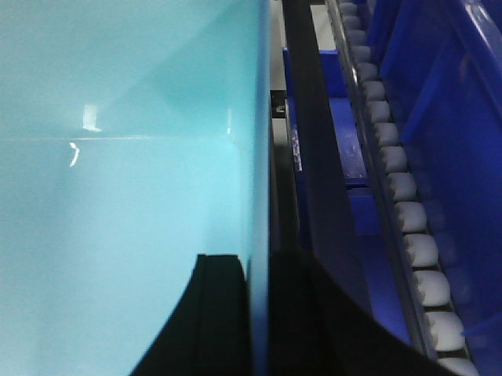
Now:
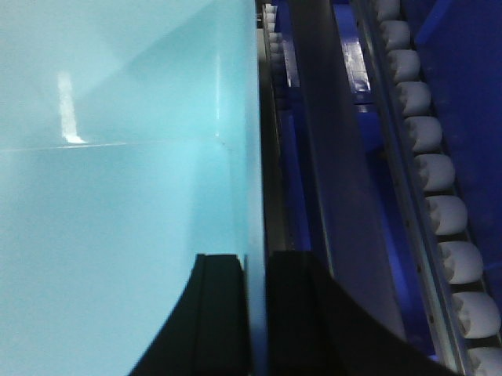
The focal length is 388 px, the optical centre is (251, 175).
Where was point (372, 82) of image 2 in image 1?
[368, 172]
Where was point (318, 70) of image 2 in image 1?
[317, 163]
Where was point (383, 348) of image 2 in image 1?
on the gripper
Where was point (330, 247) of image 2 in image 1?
hidden
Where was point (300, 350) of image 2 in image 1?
on the gripper
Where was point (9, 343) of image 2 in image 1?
out of view
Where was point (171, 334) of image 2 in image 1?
on the gripper
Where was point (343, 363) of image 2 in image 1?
on the gripper
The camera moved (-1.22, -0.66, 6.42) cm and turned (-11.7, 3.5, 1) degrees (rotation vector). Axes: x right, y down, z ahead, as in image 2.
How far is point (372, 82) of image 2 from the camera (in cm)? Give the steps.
Match in image 1: (368, 172)
Lens distortion: small
With the camera's turn undone = (368, 172) rotated by (11.7, -3.5, -1) degrees = (344, 90)
Parallax in x = 344 - 372 = -28 px
Pixels from centre = 344 - 251 = 93 px
Depth = (focal length * move right - pixels from centre * move ahead) / parallax = (388 * (-1.22) - 93 * 6.42) / (-28) = (-473.36 - 597.06) / (-28) = -1070.42 / (-28) = 38.2 cm
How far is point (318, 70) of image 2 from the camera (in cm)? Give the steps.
Match in image 1: (317, 163)
Lens distortion: small
With the camera's turn undone = (317, 163) rotated by (11.7, -3.5, -1) degrees = (293, 82)
Parallax in x = 293 - 318 = -25 px
Pixels from centre = 293 - 251 = 42 px
Depth = (focal length * move right - pixels from centre * move ahead) / parallax = (388 * (-1.22) - 42 * 6.42) / (-25) = (-473.36 - 269.64) / (-25) = -743 / (-25) = 29.7 cm
